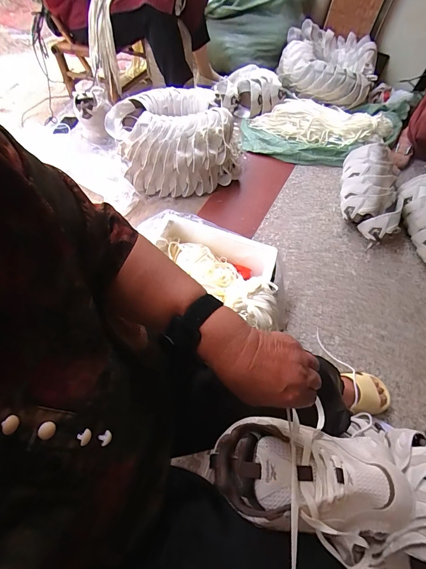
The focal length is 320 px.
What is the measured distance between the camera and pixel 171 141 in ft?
3.512

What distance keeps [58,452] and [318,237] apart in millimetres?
1075

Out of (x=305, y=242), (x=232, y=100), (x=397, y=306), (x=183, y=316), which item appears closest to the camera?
(x=183, y=316)

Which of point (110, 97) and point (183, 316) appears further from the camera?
point (110, 97)

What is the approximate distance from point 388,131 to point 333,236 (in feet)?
1.891

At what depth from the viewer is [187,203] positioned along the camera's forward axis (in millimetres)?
1207

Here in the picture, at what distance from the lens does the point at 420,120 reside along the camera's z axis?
126.0cm

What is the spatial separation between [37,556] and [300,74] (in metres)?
1.782

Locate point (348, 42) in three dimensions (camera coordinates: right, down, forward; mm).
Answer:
(645, -1148, 1518)

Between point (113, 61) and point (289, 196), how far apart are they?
105.1cm

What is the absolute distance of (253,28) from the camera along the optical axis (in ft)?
5.315

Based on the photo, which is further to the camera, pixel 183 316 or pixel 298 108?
pixel 298 108

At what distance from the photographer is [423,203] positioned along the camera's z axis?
106.5cm

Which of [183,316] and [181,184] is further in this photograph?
[181,184]

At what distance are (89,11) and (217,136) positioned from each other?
0.867 meters

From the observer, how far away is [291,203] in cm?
121.4

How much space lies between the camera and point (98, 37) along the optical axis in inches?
54.89

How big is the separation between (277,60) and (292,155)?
2.307ft

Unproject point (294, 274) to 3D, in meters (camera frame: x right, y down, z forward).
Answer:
(0.268, -0.033, 1.054)

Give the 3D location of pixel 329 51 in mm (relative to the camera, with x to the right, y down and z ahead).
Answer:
(572, -1147, 1576)

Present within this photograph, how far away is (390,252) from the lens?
110.9 cm

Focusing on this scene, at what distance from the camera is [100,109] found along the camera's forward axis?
4.248 ft

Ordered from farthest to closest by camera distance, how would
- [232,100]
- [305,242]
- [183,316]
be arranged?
[232,100] → [305,242] → [183,316]
